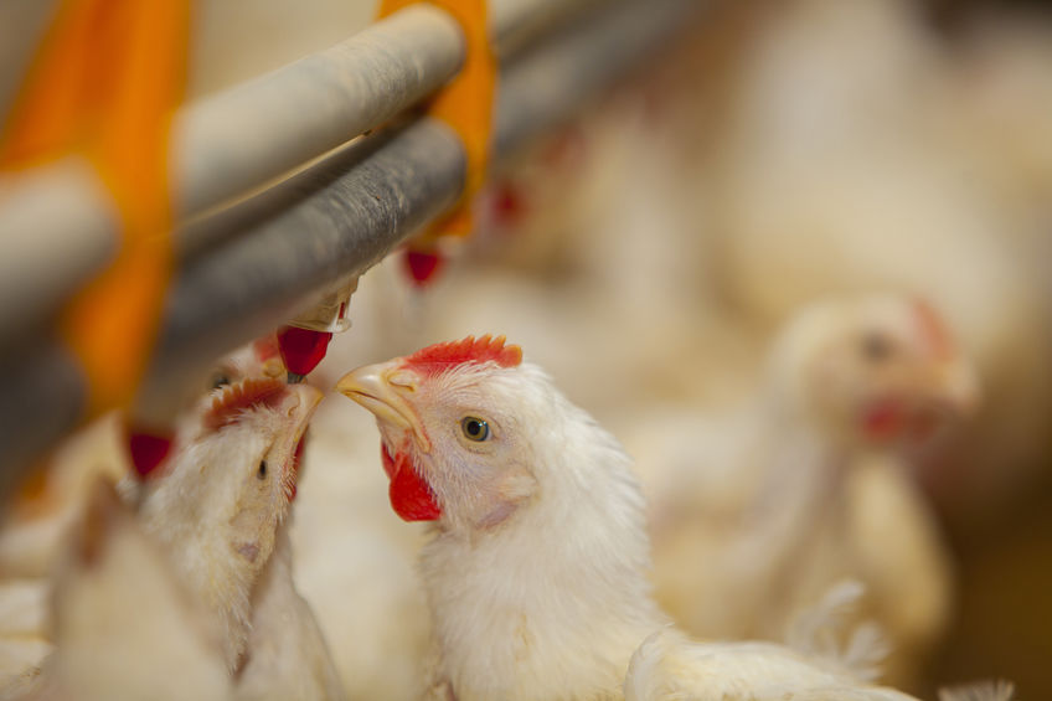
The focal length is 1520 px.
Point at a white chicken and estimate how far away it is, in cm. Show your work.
Location: (811, 479)
Endpoints: (692, 632), (938, 319)
Size in pixels = √((938 − 692)² + (632 − 319)²) = 398 px
Actual size ≈ 17.0 cm
Depth = focal length × actual size / size in pixels = 1520 × 17.0 / 398 = 64.9 cm
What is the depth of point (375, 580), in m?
0.507
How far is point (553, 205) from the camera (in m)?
0.838
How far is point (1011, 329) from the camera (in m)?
0.886
